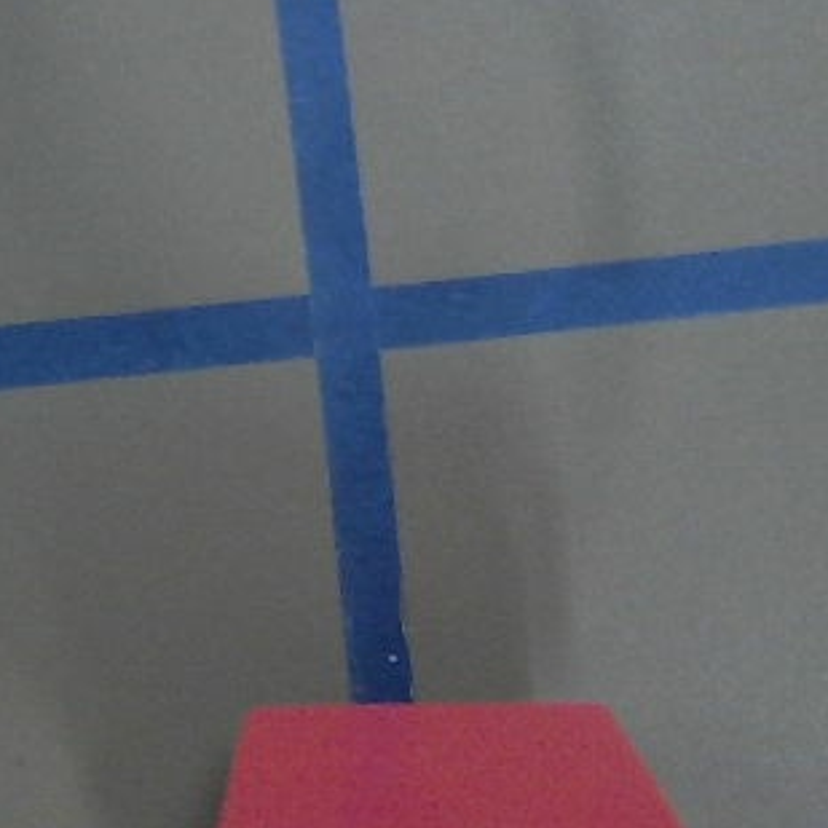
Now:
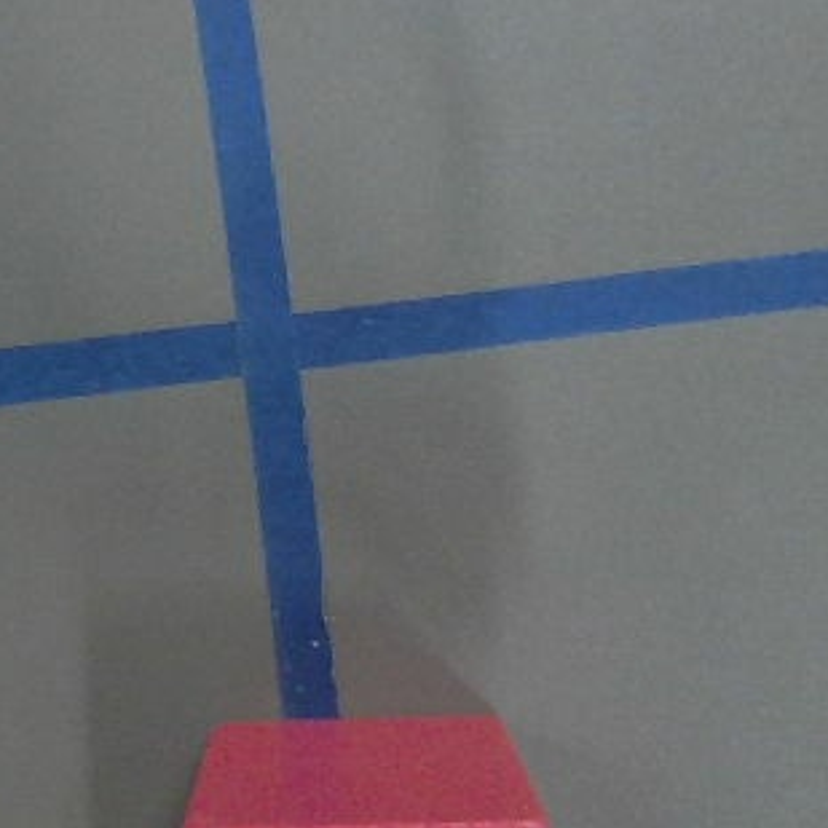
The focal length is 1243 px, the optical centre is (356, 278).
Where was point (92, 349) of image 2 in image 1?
[149, 324]
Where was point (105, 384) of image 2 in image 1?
[164, 363]
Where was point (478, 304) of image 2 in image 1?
[582, 279]
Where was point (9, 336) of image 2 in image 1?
[58, 308]
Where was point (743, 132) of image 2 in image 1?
out of view
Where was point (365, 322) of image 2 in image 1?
[454, 298]
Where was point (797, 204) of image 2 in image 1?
out of view
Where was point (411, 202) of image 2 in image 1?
[507, 163]
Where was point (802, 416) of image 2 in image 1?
out of view
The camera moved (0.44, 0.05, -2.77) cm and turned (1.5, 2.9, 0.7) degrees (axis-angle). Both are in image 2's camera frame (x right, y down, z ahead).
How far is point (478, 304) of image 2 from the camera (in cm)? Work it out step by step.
In image 1: (582, 279)
Lens distortion: small
With the camera's turn undone = (582, 279) rotated by (-1.5, -2.9, -0.7) degrees = (518, 309)
Shift in x = 518 - 478 = 40 px
Pixels from centre = 518 - 356 = 162 px
Depth = (focal length × move right - pixels from centre × move ahead) / shift = (1243 × 0.44 - 162 × (-2.77)) / 40 = (546.92 - (-448.74)) / 40 = 995.66 / 40 = 24.9 cm
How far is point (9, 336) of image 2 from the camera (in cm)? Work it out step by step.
In image 1: (58, 308)
Lens distortion: small
With the camera's turn undone = (58, 308) rotated by (-1.5, -2.9, -0.7) degrees = (-9, 345)
Shift in x = -9 - 9 = -18 px
Pixels from centre = -9 - 356 = -365 px
Depth = (focal length × move right - pixels from centre × move ahead) / shift = (1243 × 0.44 - (-365) × (-2.77)) / (-18) = (546.92 - 1011.05) / (-18) = -464.13 / (-18) = 25.8 cm
